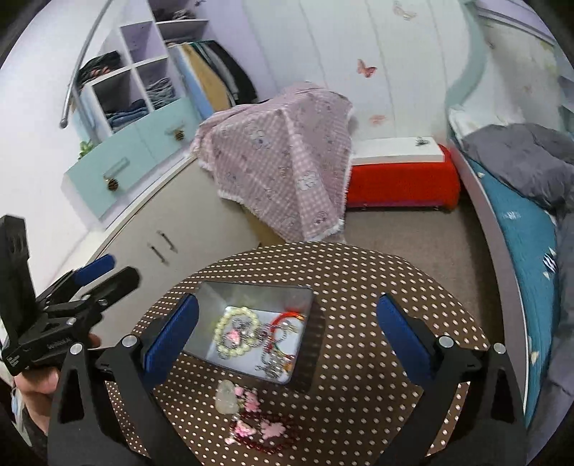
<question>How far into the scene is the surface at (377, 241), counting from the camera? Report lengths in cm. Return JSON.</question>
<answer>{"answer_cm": 117.9}</answer>
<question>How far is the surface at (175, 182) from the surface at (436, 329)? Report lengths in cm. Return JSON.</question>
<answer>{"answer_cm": 96.1}</answer>
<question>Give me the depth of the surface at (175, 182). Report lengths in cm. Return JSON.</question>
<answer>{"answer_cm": 83.7}</answer>
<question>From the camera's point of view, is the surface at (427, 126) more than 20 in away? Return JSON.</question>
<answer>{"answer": true}</answer>
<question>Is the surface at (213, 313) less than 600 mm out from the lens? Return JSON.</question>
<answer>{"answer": true}</answer>
